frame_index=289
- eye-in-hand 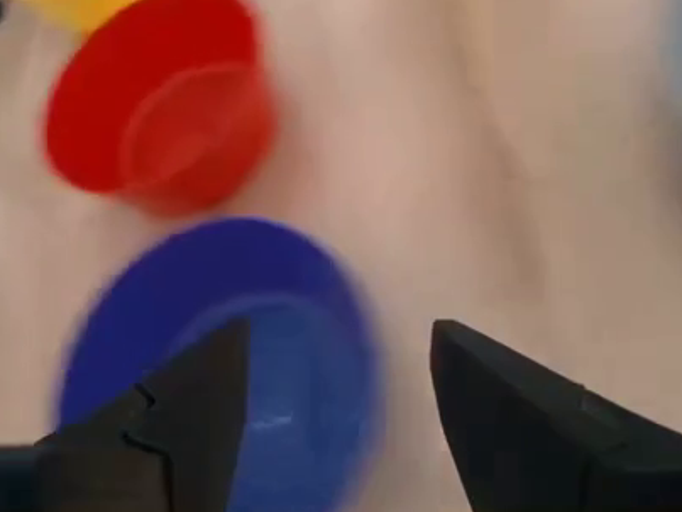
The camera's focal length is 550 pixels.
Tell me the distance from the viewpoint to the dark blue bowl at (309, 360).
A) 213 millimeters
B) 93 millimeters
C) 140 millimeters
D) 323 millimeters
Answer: A)
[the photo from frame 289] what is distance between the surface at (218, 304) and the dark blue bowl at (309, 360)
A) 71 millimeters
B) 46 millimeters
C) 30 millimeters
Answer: B)
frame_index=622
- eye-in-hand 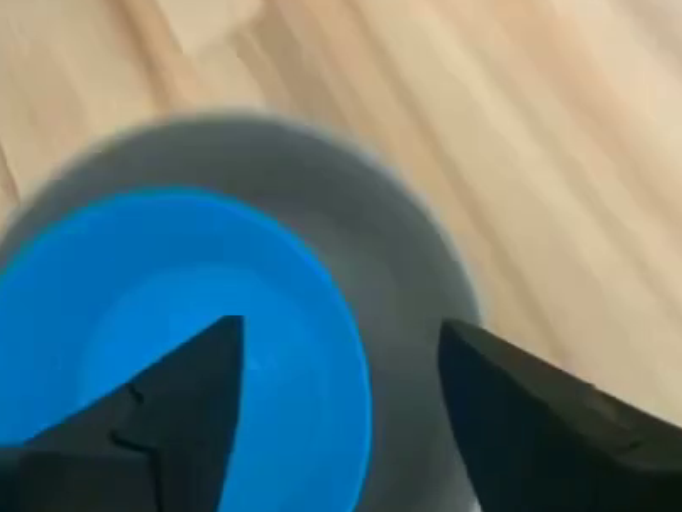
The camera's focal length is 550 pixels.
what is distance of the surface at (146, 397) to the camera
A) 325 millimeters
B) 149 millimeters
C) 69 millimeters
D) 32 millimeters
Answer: C)
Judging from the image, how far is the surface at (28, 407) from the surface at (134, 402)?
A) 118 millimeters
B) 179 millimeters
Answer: A)
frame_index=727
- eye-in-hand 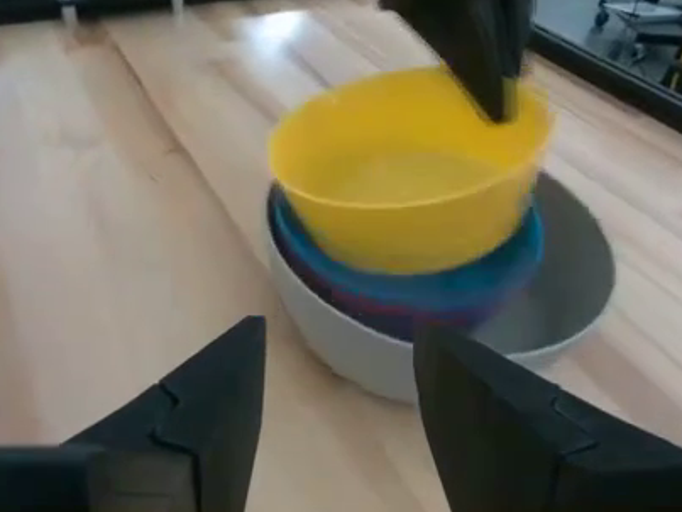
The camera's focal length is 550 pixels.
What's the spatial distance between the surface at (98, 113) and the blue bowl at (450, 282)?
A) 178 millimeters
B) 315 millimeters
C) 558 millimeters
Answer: B)
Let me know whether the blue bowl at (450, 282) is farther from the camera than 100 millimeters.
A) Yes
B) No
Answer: A)
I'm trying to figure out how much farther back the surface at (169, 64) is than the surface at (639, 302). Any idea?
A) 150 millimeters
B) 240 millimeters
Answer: A)
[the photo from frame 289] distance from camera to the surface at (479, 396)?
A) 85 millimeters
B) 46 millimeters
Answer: A)
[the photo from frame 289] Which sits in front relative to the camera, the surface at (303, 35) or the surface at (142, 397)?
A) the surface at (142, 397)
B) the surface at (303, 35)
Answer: A)
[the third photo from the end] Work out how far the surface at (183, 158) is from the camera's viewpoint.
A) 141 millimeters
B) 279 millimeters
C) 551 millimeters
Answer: B)
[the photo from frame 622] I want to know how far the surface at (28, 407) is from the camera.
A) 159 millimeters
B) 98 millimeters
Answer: A)
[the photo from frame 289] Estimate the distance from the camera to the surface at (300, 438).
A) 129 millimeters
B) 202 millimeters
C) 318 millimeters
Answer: B)
